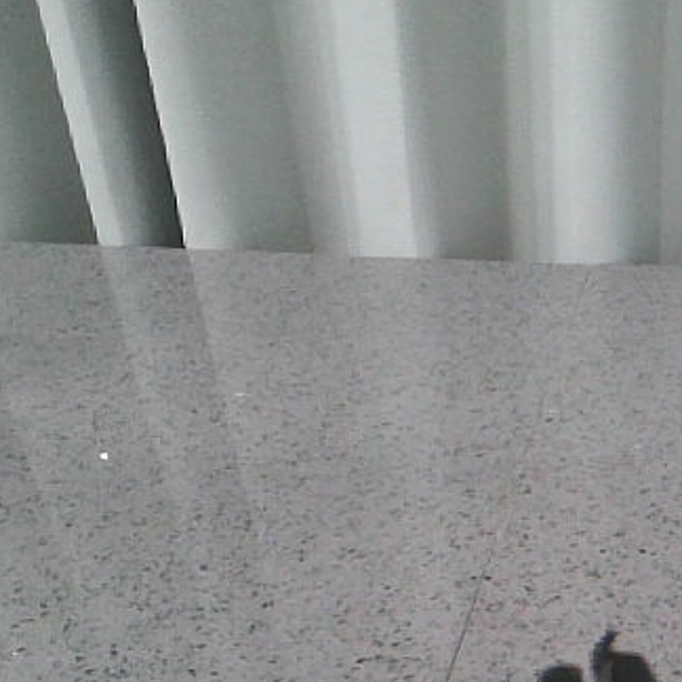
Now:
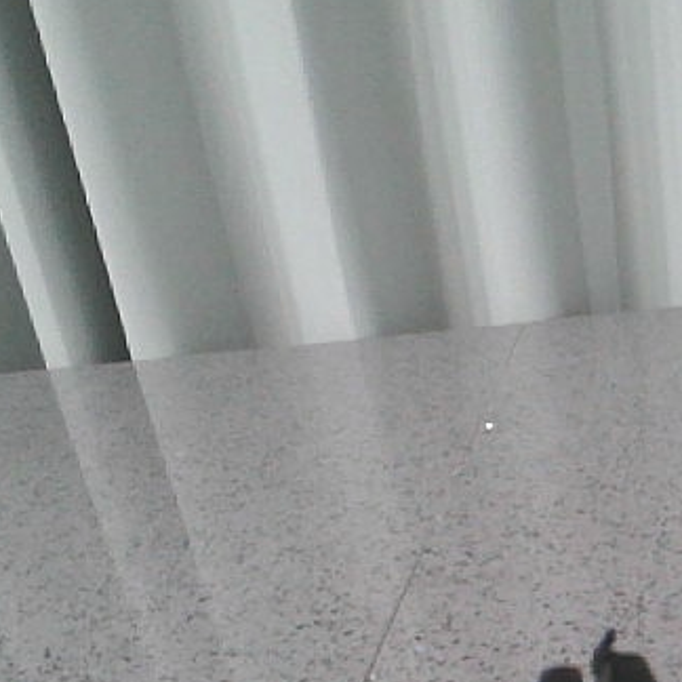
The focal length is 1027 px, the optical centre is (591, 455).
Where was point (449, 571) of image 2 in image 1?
[510, 608]
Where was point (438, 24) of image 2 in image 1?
out of view
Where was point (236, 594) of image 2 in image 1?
[299, 601]
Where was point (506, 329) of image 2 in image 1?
[572, 269]
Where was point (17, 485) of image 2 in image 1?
[76, 406]
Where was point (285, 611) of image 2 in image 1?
[348, 633]
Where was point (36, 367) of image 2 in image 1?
[88, 242]
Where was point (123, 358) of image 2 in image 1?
[177, 246]
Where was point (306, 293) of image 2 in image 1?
[370, 207]
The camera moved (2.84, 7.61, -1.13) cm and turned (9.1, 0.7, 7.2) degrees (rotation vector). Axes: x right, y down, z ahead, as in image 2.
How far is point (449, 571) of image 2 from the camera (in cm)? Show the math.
Match in image 1: (510, 608)
Lens distortion: small
Corrected for the turn = (510, 608) rotated by (-9.1, -0.7, -7.2) degrees = (525, 790)
Disparity in y = 790 - 571 = 219 px
Pixels from centre = 790 - 455 = 335 px
Depth = (focal length * move down - pixels from centre * move ahead) / disparity = (1027 * 7.61 - 335 * (-1.13)) / 219 = (7815.47 - (-378.55)) / 219 = 8194.02 / 219 = 37.4 cm
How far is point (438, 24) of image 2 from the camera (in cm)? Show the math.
Match in image 1: out of view, so can't triangulate
Depth ~ 64.0 cm
